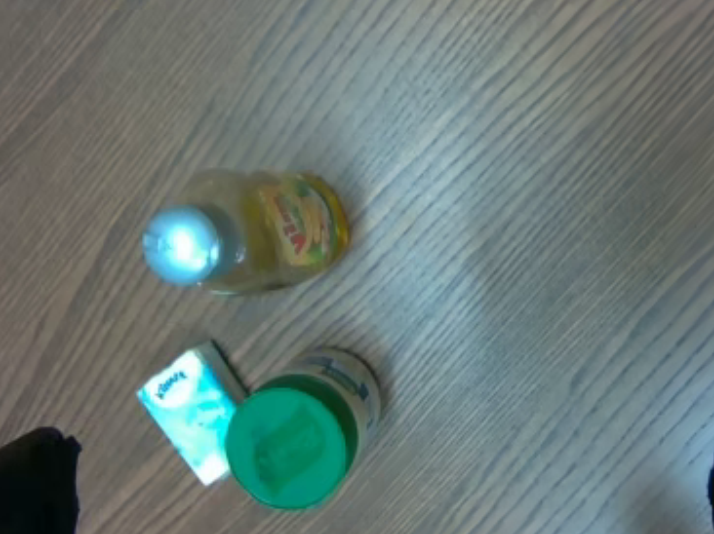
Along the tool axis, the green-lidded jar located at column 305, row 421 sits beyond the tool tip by 0.180 metres.
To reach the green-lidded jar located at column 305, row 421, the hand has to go left.
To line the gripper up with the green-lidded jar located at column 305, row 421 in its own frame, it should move 0.054 metres to the left and 0.149 metres down.
